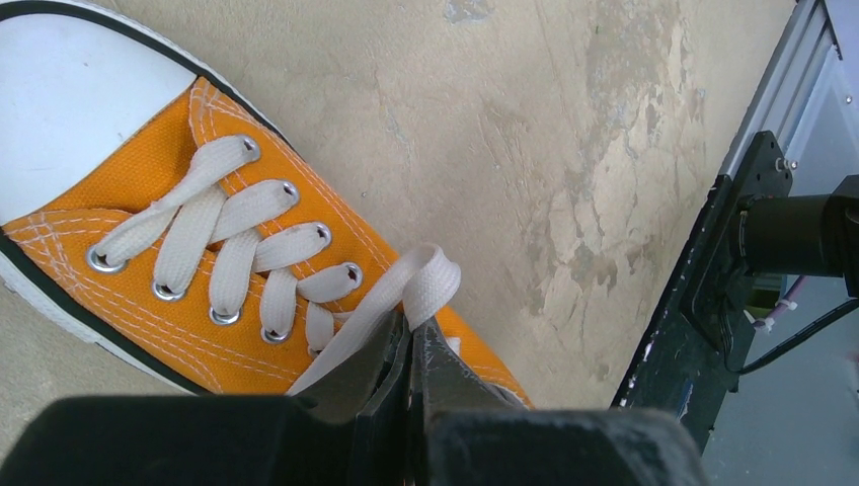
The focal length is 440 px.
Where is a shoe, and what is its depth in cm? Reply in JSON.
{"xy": [186, 248], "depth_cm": 12.1}
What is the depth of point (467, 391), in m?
0.080
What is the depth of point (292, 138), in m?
0.181
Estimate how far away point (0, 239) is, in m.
0.110
